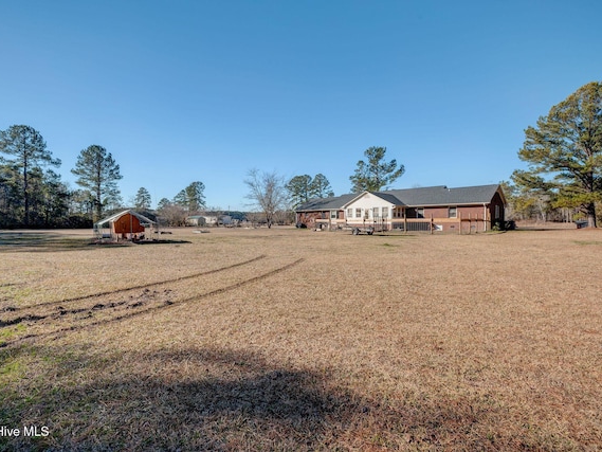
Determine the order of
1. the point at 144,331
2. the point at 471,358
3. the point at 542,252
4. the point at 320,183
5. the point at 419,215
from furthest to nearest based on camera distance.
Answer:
the point at 320,183 > the point at 419,215 > the point at 542,252 > the point at 144,331 > the point at 471,358

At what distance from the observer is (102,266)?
9979 mm

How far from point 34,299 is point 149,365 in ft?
14.9

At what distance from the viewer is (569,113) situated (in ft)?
88.9

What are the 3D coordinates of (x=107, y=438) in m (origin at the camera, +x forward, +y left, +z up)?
(2.25, 1.49, -1.64)

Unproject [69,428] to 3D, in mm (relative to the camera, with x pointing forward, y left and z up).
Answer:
(2349, 1872, -1632)

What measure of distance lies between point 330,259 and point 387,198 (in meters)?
26.9

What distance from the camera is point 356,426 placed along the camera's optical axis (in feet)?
8.04

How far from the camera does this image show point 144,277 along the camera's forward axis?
8157mm

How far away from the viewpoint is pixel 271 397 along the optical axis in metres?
2.82

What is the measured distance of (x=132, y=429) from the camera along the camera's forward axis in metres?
2.35

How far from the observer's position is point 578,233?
77.3 ft

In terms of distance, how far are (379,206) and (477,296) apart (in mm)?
30542

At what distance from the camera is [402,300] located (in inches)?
242

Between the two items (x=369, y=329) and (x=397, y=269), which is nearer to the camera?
(x=369, y=329)

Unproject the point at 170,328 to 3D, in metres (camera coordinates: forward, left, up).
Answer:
(4.54, 2.01, -1.58)

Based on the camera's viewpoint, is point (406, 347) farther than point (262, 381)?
Yes

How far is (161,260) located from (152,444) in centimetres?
1016

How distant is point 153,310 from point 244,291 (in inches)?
78.1

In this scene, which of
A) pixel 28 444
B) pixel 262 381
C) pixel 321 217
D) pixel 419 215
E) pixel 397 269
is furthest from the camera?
pixel 321 217

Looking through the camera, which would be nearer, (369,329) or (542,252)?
(369,329)

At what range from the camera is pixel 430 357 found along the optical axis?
12.1 feet

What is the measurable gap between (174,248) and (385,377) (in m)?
15.2
